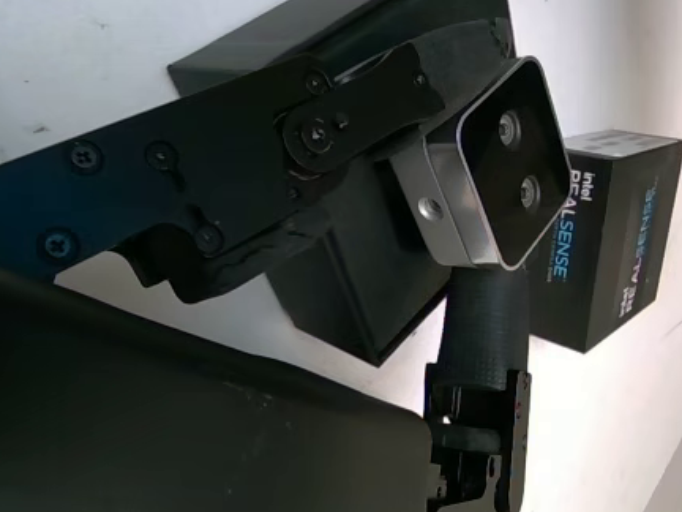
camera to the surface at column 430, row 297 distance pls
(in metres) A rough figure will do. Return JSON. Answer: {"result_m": 0.18}
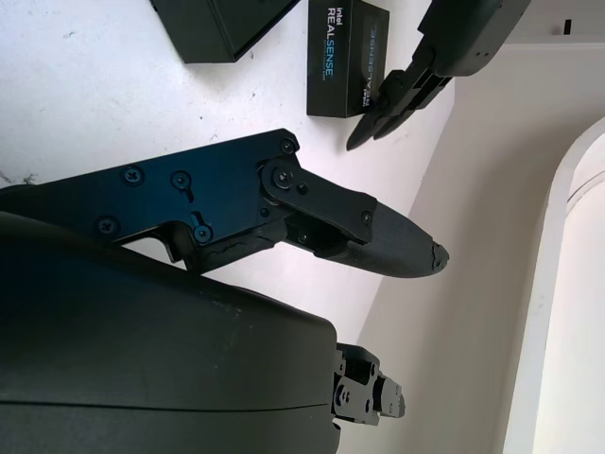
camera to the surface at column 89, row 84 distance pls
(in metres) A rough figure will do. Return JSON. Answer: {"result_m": 0.17}
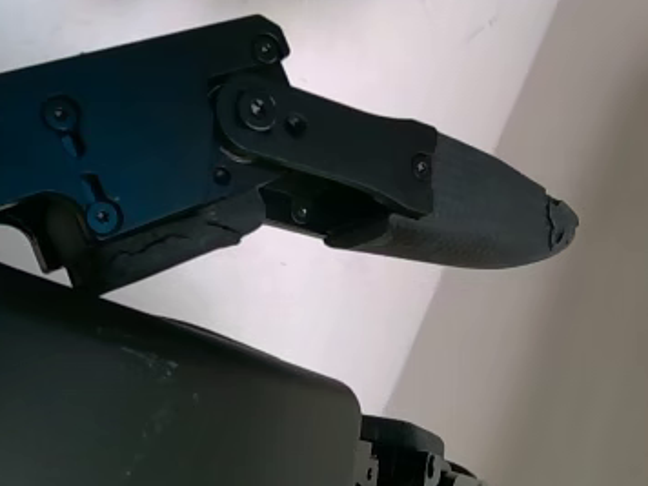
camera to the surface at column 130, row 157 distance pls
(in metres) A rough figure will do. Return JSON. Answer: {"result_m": 0.08}
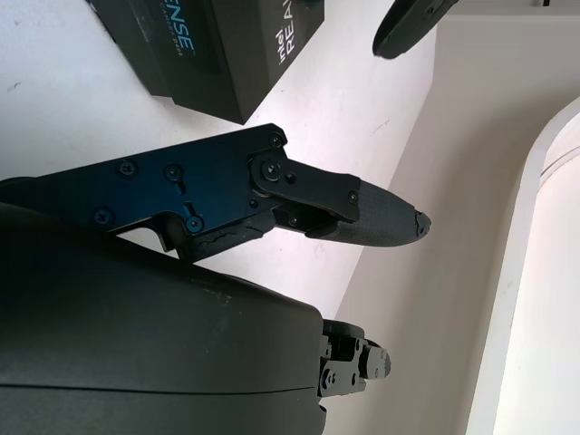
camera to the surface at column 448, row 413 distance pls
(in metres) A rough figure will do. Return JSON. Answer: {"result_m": 0.77}
